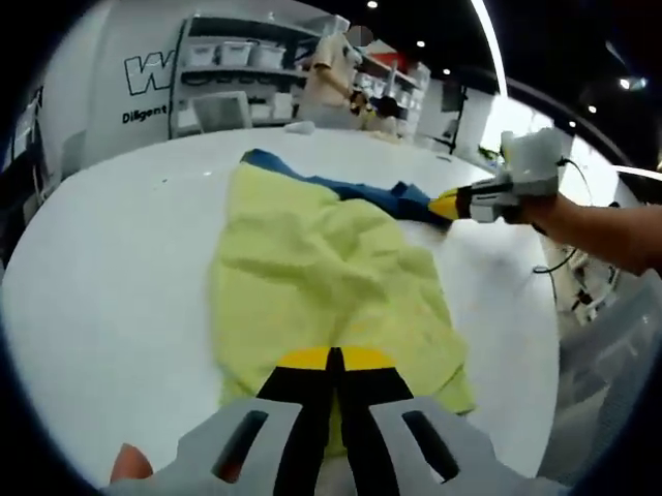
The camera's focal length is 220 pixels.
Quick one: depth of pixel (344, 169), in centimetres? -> About 44.8 cm.
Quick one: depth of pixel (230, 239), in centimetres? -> About 17.3 cm.
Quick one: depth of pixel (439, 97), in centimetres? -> About 412.1 cm.
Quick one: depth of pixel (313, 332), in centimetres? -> About 12.5 cm.
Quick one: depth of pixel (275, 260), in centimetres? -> About 15.3 cm.
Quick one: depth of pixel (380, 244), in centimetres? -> About 19.3 cm.
